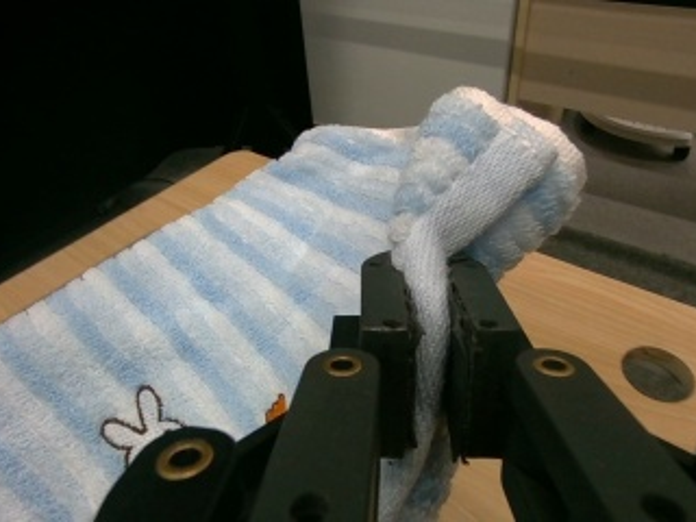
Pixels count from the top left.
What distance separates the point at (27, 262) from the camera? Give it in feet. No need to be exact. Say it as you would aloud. Five feet
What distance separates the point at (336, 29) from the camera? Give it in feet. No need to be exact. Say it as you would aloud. Five feet
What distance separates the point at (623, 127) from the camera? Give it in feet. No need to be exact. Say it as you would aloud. Five feet
